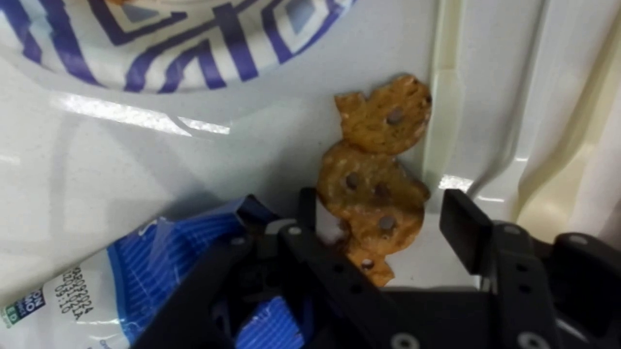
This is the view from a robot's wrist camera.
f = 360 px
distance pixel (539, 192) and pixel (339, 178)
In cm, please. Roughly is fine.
10 centimetres
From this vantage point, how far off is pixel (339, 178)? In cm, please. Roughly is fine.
16 centimetres.
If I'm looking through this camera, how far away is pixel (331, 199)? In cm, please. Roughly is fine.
Approximately 16 centimetres.
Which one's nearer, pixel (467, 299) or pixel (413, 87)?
I'd say pixel (467, 299).
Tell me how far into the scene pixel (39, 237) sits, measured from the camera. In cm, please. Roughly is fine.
I'd say 16 centimetres.
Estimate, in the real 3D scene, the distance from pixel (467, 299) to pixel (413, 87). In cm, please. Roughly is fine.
It comes to 9 centimetres.
